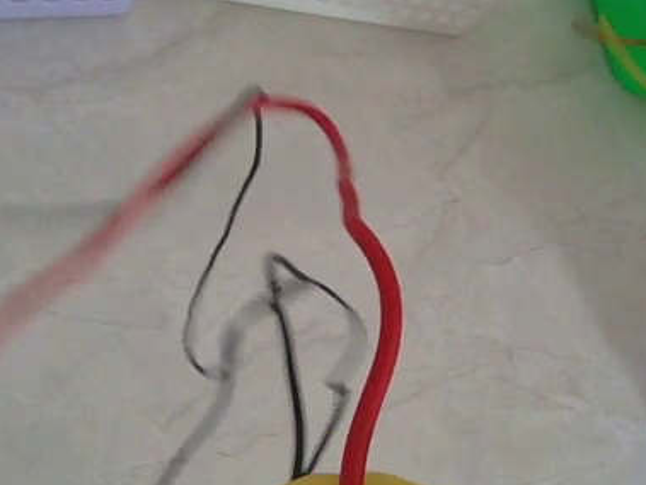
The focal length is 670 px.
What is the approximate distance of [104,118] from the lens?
1.205 ft

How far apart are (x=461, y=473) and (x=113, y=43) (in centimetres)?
31.9

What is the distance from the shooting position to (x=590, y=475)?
1.395ft

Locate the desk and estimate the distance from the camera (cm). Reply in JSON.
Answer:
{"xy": [575, 276], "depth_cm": 46.6}

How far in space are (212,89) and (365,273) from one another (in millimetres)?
141

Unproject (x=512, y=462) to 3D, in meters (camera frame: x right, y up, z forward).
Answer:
(0.117, -0.136, 0.405)

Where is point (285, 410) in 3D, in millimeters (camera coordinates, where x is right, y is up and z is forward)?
(-20, -91, 361)

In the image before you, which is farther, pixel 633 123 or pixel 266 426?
pixel 633 123

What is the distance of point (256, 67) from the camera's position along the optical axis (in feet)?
1.353

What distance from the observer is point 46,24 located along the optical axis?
370 millimetres

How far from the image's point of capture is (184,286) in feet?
1.179

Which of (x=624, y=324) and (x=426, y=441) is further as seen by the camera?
(x=624, y=324)

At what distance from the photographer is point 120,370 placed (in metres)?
0.335

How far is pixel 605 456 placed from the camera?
43.3 cm

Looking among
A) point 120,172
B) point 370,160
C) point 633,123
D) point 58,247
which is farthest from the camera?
point 633,123

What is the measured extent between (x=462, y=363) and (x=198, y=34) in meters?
0.256

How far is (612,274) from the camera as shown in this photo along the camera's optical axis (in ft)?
1.572

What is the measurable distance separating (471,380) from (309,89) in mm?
208

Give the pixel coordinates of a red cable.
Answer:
(379, 361)
